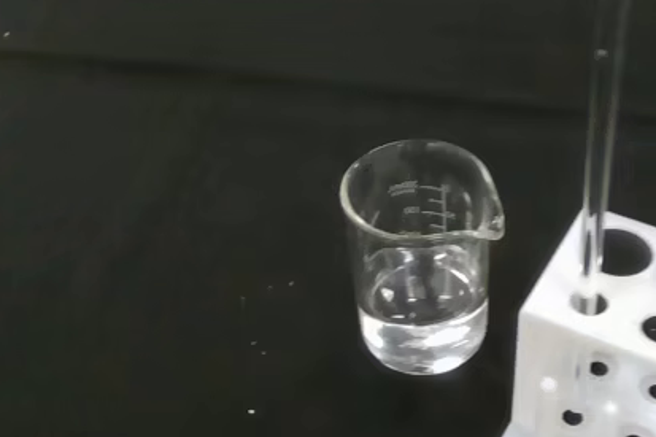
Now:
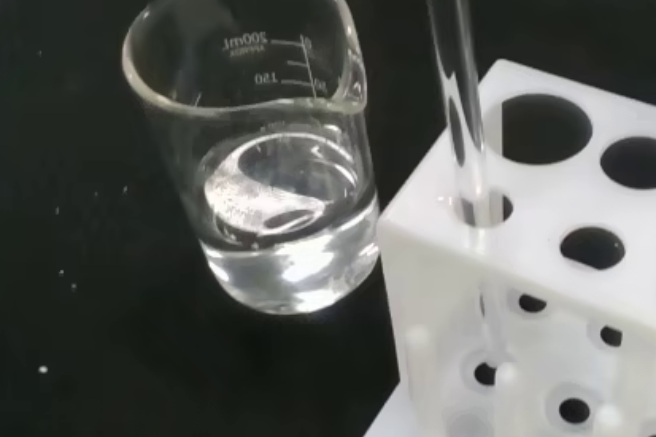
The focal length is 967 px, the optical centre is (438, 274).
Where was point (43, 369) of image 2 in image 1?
[251, 411]
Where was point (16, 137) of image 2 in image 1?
[204, 245]
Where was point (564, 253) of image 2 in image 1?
[643, 332]
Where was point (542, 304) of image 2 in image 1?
[606, 370]
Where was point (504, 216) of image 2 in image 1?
[599, 309]
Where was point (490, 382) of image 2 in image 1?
[577, 422]
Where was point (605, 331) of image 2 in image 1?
[654, 389]
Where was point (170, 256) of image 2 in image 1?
[332, 333]
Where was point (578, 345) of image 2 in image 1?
[634, 399]
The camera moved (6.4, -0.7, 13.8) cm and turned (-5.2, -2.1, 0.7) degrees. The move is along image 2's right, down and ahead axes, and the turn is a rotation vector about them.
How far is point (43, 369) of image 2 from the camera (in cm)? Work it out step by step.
In image 1: (251, 411)
Lens distortion: small
With the camera's turn undone = (251, 411) rotated by (5.2, 2.1, -0.7) degrees = (290, 324)
Shift in x = 290 − 43 = 247 px
Pixels from centre = 290 − 438 = -148 px
Depth = (focal length × move right − pixels from centre × move ahead) / shift = (967 × 6.4 − (-148) × 13.8) / 247 = (6188.8 − (-2042.4)) / 247 = 8231.2 / 247 = 33.3 cm
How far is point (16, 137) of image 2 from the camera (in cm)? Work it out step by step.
In image 1: (204, 245)
Lens distortion: small
With the camera's turn undone = (204, 245) rotated by (5.2, 2.1, -0.7) degrees = (239, 160)
Shift in x = 239 − 16 = 223 px
Pixels from centre = 239 − 438 = -199 px
Depth = (focal length × move right − pixels from centre × move ahead) / shift = (967 × 6.4 − (-199) × 13.8) / 223 = (6188.8 − (-2746.2)) / 223 = 8935 / 223 = 40.1 cm
